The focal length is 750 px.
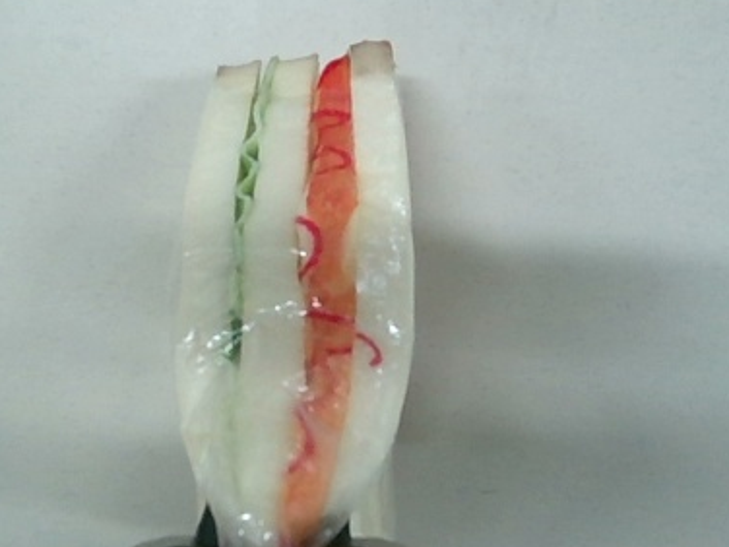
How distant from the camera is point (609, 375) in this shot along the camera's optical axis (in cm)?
24.5

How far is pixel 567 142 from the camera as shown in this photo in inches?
9.00

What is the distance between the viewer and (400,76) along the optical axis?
224 mm

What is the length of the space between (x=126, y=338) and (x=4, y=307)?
4.0 cm

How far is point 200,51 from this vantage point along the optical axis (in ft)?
0.724

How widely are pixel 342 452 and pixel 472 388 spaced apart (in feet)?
0.379

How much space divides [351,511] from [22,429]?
0.158 m

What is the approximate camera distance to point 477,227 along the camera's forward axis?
23.3 centimetres

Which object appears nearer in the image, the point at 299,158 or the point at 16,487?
the point at 299,158

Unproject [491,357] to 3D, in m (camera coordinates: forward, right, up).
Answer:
(0.242, 0.040, -0.027)

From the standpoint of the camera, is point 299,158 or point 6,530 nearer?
point 299,158

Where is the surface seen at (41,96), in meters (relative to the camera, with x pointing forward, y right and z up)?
(0.222, -0.097, 0.053)

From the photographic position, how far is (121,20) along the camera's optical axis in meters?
0.218

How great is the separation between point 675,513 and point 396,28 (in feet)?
0.602

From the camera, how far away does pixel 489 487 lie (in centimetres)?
25.2

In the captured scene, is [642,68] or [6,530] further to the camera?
[6,530]

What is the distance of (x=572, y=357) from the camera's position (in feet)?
0.797

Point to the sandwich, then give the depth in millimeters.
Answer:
[297,342], 145 millimeters
